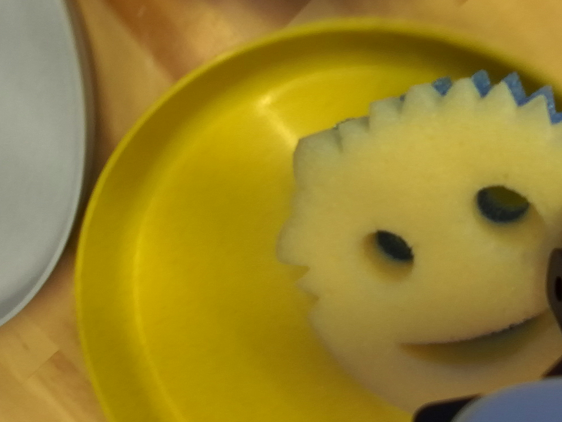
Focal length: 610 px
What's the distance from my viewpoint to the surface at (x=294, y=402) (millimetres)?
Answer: Approx. 281 mm.
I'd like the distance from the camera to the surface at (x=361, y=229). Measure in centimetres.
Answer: Approx. 16.5 cm.
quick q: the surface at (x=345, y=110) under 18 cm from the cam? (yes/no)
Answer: No.
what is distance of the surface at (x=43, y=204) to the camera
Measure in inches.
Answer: Approx. 11.6 in.
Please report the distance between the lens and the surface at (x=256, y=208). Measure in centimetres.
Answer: Approx. 26.0 cm.
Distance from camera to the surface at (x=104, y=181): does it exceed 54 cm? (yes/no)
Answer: No.
